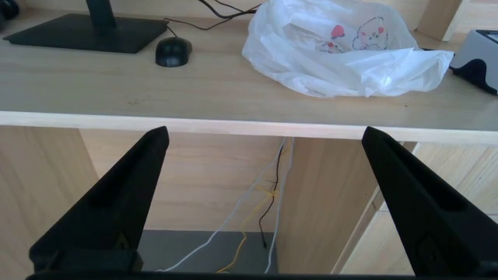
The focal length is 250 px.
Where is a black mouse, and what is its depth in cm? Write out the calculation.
Pixel: (173, 51)
Opposite edges: (156, 51), (191, 51)
Size in pixels = 191 - 156 = 35 px
Real size ≈ 5.5 cm
Depth = focal length * real size / size in pixels = 250 * 5.5 / 35 = 39.3 cm
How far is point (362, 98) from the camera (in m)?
0.335
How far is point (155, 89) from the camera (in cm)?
32.6
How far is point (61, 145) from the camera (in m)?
0.791
